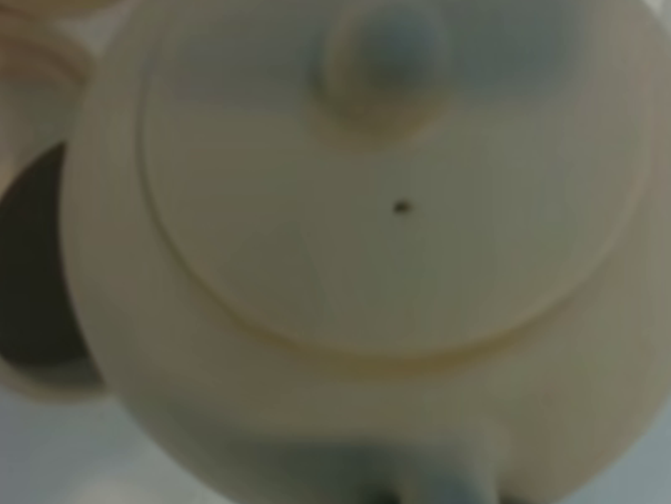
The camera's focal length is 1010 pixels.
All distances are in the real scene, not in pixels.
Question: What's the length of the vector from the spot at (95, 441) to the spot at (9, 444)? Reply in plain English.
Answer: distance from the spot at (95, 441) to the spot at (9, 444) is roughly 2.6 cm

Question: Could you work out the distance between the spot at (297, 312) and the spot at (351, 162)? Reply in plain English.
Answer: The distance of the spot at (297, 312) from the spot at (351, 162) is about 1.9 cm.

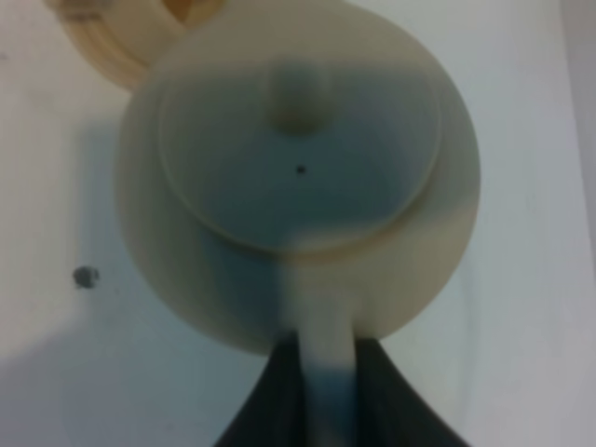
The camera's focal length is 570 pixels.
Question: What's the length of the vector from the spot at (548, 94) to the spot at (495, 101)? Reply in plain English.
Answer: distance from the spot at (548, 94) to the spot at (495, 101) is roughly 6.3 cm

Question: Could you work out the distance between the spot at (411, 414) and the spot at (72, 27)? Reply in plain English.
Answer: The distance of the spot at (411, 414) from the spot at (72, 27) is about 16.4 cm.

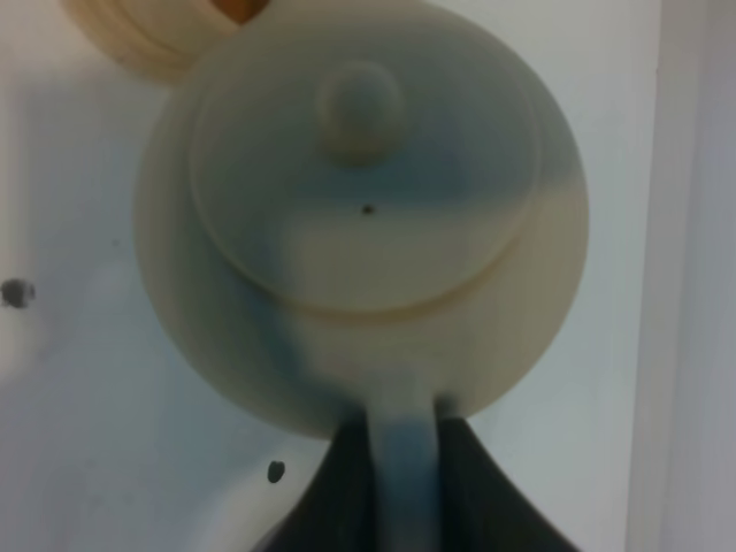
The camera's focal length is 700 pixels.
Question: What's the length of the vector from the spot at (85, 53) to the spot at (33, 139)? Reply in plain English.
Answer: distance from the spot at (85, 53) to the spot at (33, 139) is roughly 2.7 cm

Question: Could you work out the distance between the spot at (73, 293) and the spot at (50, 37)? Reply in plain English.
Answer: The distance of the spot at (73, 293) from the spot at (50, 37) is about 6.8 cm.

